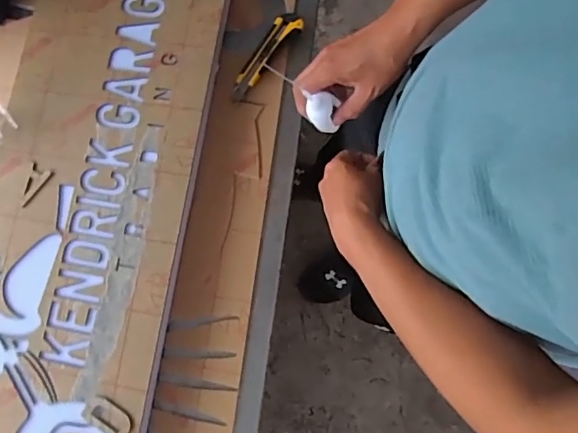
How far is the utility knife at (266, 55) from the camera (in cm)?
76.2
